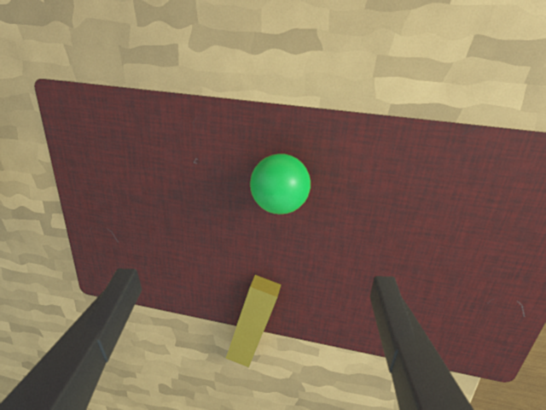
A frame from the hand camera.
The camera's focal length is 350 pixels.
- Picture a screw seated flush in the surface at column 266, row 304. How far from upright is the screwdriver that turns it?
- approx. 0 deg
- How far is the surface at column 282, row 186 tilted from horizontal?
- approx. 23 deg
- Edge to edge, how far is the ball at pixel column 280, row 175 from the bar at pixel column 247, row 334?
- approx. 0.08 m
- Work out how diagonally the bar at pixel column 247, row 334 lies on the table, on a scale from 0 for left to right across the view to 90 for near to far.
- approx. 73 deg
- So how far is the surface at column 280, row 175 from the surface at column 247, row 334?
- approx. 0.16 m
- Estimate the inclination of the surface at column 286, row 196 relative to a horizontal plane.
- approx. 22 deg
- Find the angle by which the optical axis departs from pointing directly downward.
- approx. 28 deg
